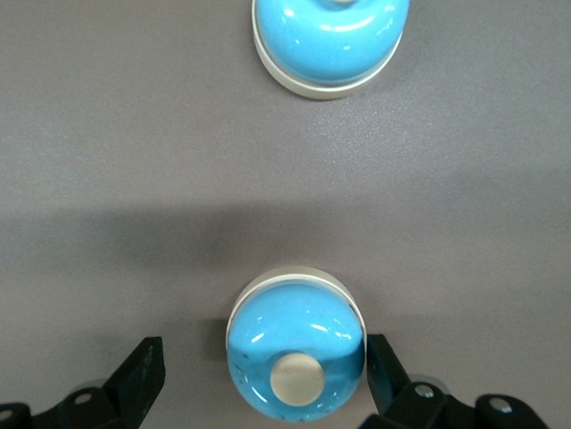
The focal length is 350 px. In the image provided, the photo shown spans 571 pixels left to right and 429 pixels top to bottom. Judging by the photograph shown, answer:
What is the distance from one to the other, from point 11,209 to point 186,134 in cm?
9.1

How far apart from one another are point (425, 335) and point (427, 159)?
84mm

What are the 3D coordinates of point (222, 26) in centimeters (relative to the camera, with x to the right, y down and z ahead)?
(-2.9, -8.4, 15.3)

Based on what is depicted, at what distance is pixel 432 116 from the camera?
156 mm

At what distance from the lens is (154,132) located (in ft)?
0.517

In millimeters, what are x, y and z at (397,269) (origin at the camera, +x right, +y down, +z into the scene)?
(52, 25, 163)

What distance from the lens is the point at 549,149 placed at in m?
0.157

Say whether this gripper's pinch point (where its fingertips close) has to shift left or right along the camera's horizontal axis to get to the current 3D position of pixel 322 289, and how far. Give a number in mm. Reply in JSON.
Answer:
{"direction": "right", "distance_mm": 25}

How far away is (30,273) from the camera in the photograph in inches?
6.48

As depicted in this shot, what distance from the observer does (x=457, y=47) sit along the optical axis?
0.153 meters

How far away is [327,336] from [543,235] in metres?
0.115

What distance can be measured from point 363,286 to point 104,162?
0.134 meters

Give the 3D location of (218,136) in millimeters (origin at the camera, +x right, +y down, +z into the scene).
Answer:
(-32, -36, 158)

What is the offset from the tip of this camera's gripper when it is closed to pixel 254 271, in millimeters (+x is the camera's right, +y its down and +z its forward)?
(-5, -33, 1)

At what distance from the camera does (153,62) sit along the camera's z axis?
0.507 feet

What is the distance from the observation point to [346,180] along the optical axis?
0.522 ft

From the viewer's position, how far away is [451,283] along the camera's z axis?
16.4cm

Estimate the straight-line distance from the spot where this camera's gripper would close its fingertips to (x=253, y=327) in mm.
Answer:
32

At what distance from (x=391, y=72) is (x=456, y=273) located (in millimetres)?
98

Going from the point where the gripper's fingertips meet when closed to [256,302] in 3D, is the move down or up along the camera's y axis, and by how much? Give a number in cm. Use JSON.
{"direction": "up", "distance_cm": 2.4}

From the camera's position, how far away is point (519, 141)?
0.514 feet
